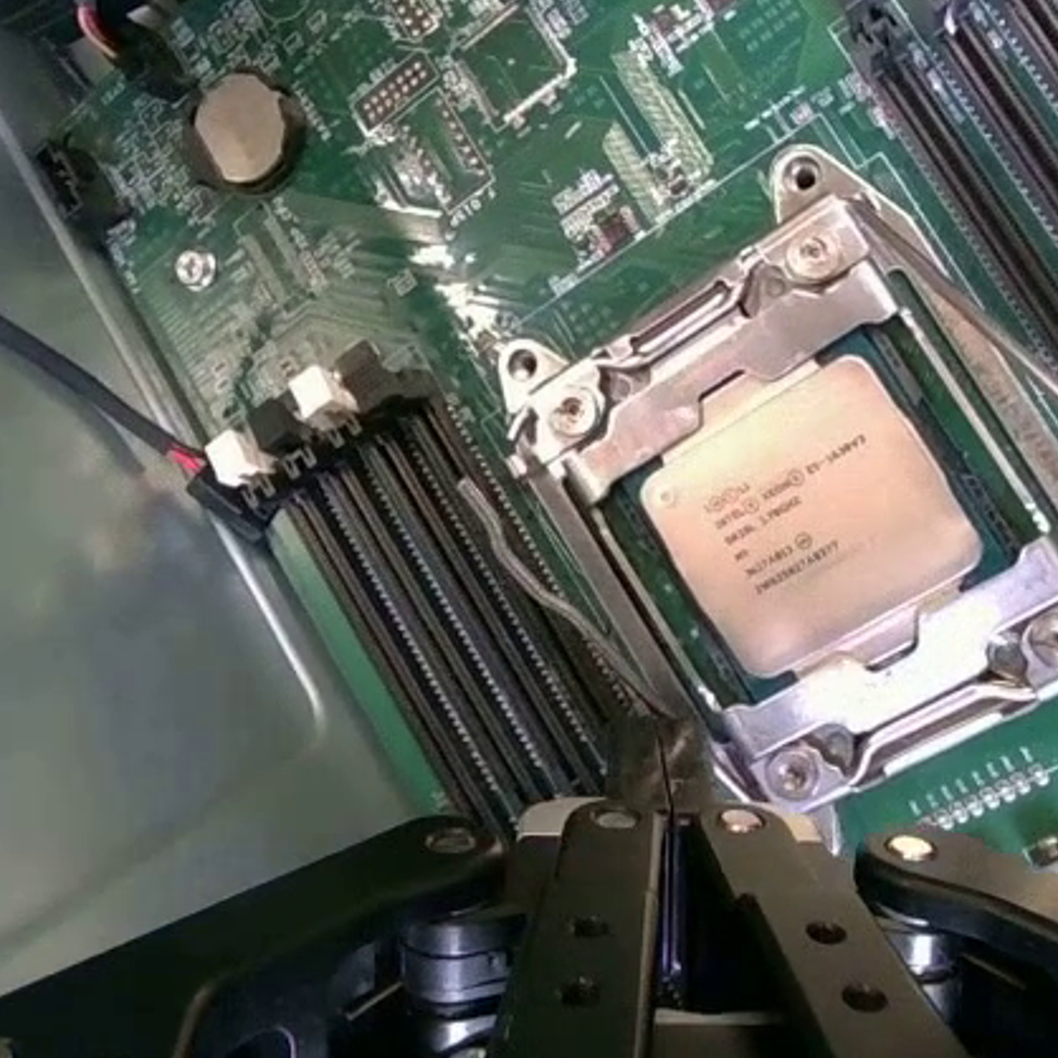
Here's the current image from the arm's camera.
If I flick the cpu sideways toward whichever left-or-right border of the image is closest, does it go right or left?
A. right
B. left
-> A
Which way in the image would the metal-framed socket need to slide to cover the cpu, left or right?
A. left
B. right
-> B
